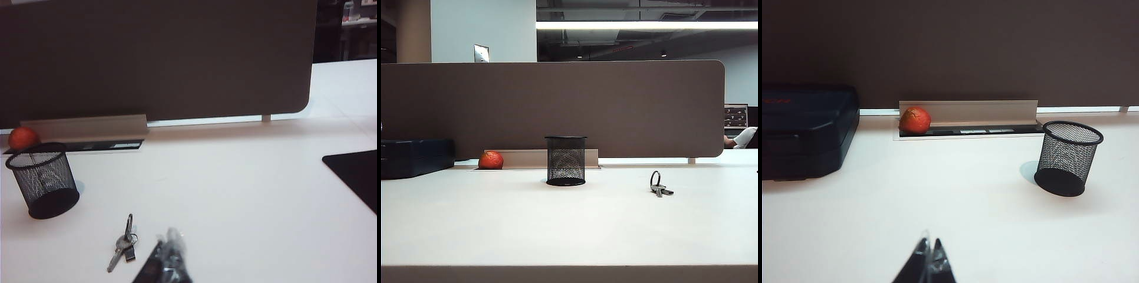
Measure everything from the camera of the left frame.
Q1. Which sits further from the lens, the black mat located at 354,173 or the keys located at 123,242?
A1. the black mat

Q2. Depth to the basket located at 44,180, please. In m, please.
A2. ~0.427 metres

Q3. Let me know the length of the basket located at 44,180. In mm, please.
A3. ~129 millimetres

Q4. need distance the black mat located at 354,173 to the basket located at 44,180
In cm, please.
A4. ~51.8 centimetres

